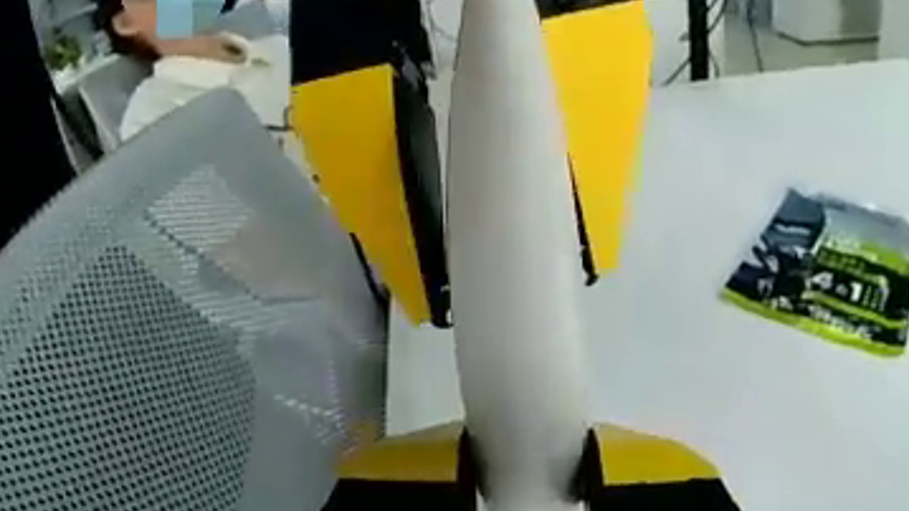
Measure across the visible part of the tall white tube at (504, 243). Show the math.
Real size ≈ 2.1 cm
Opposite edges: (450, 247), (578, 238)
Size in pixels = sqrt((578 - 450)^2 + (247 - 238)^2) = 128 px
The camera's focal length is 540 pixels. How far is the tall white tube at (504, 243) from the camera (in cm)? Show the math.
Depth = focal length * real size / size in pixels = 540 * 2.1 / 128 = 8.9 cm
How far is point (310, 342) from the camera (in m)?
0.295
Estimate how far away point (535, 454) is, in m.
0.090
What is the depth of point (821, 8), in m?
3.138
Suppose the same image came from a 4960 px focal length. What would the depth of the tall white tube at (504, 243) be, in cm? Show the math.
Depth = focal length * real size / size in pixels = 4960 * 2.1 / 128 = 81.4 cm
